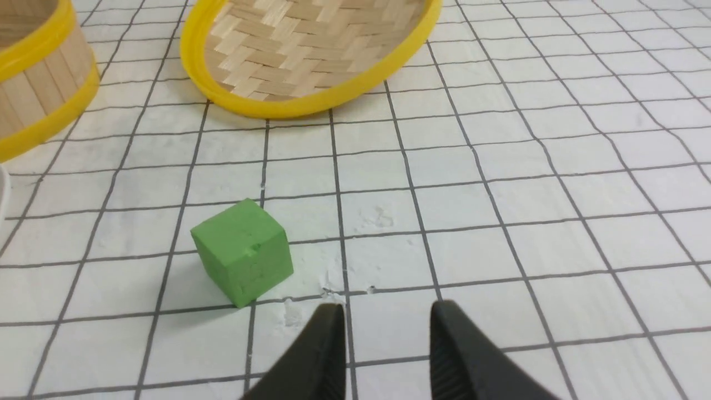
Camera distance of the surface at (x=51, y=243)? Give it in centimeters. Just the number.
29.2
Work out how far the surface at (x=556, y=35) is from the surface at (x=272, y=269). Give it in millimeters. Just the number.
366
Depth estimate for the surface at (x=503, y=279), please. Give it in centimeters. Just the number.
27.0
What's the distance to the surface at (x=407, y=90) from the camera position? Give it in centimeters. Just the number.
40.9
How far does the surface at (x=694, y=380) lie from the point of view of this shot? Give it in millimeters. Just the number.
228
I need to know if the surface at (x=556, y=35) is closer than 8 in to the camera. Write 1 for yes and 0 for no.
0
